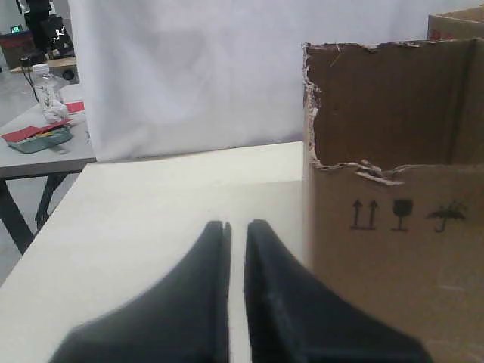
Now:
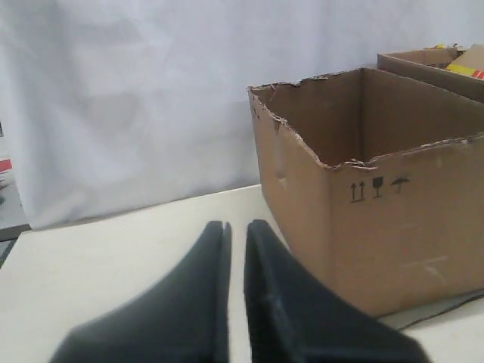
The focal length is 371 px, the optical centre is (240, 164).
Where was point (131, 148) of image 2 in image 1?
[193, 90]
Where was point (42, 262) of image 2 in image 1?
[105, 189]
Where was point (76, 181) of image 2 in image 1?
[140, 119]
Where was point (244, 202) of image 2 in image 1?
[301, 154]
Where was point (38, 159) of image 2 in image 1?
[107, 92]
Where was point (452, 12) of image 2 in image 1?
out of view
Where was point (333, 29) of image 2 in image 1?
out of view
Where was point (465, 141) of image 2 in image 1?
out of view
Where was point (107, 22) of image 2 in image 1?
out of view
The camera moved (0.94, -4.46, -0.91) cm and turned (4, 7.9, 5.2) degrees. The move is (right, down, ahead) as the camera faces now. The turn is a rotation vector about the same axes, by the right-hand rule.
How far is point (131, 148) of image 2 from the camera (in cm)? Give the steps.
Match in image 1: (193, 90)
Lens distortion: small
Corrected for the turn = (193, 90) rotated by (-4, -7.9, -5.2) degrees = (135, 122)
Disparity in y = 122 - 148 = -26 px
Pixels from centre = 122 - 164 = -42 px
Depth = (focal length × move down - pixels from centre × move ahead) / disparity = (371 × (-4.46) - (-42) × (-0.91)) / (-26) = (-1654.66 - 38.22) / (-26) = -1692.88 / (-26) = 65.1 cm
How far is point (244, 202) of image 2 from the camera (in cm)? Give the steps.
Match in image 1: (301, 154)
Lens distortion: small
Corrected for the turn = (301, 154) rotated by (-4, -7.9, -5.2) degrees = (249, 177)
Disparity in y = 177 - 202 = -25 px
Pixels from centre = 177 - 164 = 13 px
Depth = (focal length × move down - pixels from centre × move ahead) / disparity = (371 × (-4.46) - 13 × (-0.91)) / (-25) = (-1654.66 - (-11.83)) / (-25) = -1642.83 / (-25) = 65.7 cm
